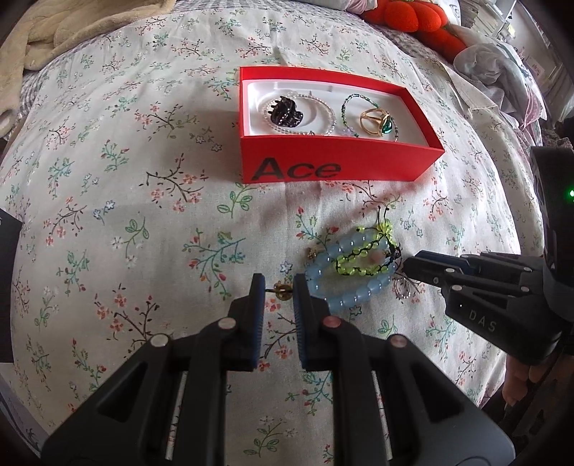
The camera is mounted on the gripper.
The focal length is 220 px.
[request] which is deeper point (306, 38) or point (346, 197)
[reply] Point (306, 38)
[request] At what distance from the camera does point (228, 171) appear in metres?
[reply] 0.180 m
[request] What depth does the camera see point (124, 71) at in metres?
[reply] 0.228 m
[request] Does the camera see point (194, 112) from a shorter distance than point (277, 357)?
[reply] No
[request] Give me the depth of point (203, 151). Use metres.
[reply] 0.181 m
